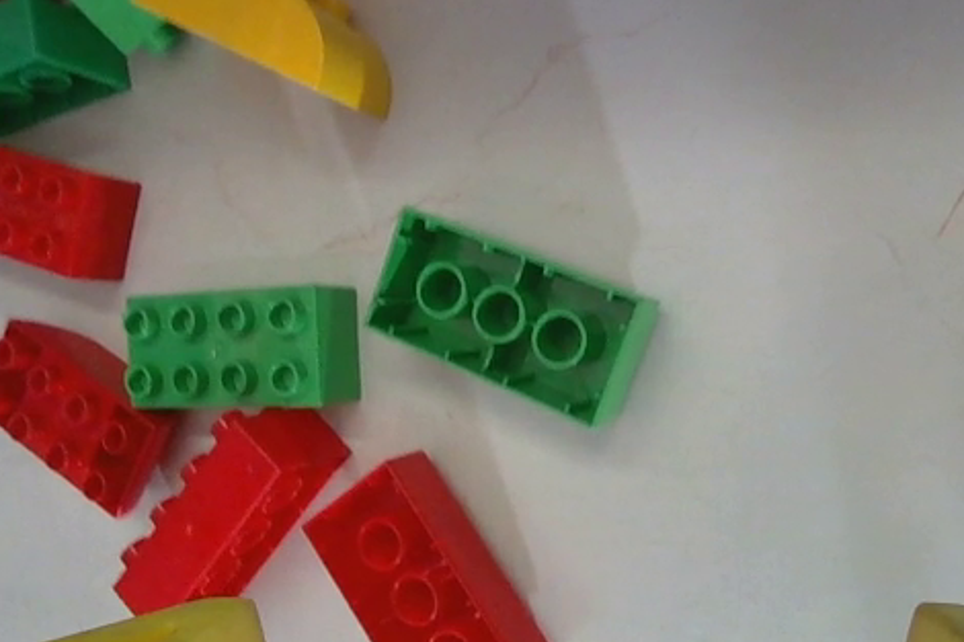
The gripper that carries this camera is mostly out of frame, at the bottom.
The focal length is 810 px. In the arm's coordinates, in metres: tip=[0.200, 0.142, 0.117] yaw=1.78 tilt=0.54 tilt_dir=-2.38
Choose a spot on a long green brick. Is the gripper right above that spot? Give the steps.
Long green brick: pixel (15, 64)
Where the gripper would land: (713, 487)
Gap right in the picture ≈ -0.186 m
Gap up in the picture ≈ 0.109 m
Picture right, in the arm's axes = (cos(yaw), sin(yaw)) = (cos(1.78), sin(1.78)) = (-0.208, 0.978)
Picture up, in the arm's axes = (-sin(yaw), cos(yaw)) = (-0.978, -0.208)
Move = gap right × picture right + gap up × picture up = -0.186 × (-0.208, 0.978) + 0.109 × (-0.978, -0.208) = (-0.068, -0.205) m
Goal = tip + move = (0.200, 0.142) + (-0.068, -0.205) = (0.132, -0.063) m
Length of the move = √((-0.068)² + (-0.205)²) = 0.216 m
Lined up (within 0.02 m)? 0.216 ≥ 0.02, so no
